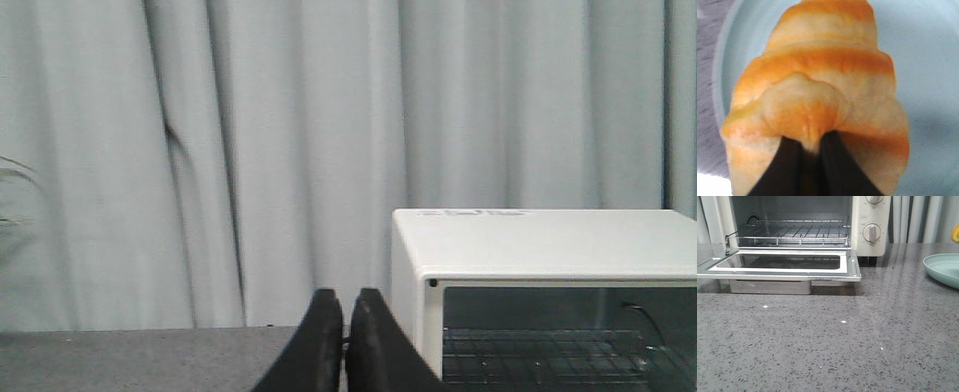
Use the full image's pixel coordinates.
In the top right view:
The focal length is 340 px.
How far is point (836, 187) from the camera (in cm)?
8.0
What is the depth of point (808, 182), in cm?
10.7
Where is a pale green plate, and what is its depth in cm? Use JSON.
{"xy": [949, 46], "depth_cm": 24.9}
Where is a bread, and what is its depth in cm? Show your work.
Position in the image: (817, 74)
Edge pixels: (735, 86), (895, 83)
Size in pixels = sqrt((895 - 735)^2 + (86 - 83)^2) = 160 px
Actual size: about 6.2 cm
Depth = focal length * actual size / size in pixels = 340 * 6.2 / 160 = 13.2 cm
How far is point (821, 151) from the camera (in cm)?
9.8
